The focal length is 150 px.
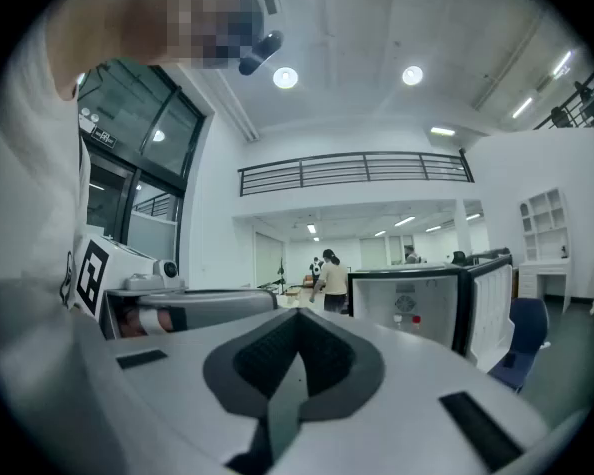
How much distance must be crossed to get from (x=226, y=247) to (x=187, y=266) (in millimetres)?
1081

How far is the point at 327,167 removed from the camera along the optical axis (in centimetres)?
327.8

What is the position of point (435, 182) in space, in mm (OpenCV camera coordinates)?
(3190, -1263, 2592)

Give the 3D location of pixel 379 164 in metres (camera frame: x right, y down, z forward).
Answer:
(1.942, -1.724, 3.062)

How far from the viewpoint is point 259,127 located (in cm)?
359.7

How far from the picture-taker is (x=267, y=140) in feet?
12.320

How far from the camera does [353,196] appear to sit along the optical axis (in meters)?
2.881

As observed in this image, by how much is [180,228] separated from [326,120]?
426.8cm

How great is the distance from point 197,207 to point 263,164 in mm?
1984

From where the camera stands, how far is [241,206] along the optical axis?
3.315 m

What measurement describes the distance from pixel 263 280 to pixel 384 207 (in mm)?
4401

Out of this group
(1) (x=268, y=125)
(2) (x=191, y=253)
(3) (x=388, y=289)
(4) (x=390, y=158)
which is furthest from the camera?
(1) (x=268, y=125)

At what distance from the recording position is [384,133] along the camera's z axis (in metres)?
3.191

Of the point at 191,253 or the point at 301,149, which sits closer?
the point at 191,253

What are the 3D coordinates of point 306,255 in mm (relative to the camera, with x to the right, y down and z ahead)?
(475, 907, 7486)

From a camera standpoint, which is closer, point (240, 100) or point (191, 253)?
point (191, 253)

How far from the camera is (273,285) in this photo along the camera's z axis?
5655 mm

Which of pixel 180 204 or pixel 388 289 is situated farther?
pixel 180 204

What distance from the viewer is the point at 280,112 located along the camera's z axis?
3.162m

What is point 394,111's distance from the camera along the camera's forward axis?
2935mm

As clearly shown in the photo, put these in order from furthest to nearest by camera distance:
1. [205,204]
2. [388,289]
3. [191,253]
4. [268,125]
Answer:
[268,125], [205,204], [191,253], [388,289]

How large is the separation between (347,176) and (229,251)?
10.358ft

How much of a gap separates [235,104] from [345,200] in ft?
11.033
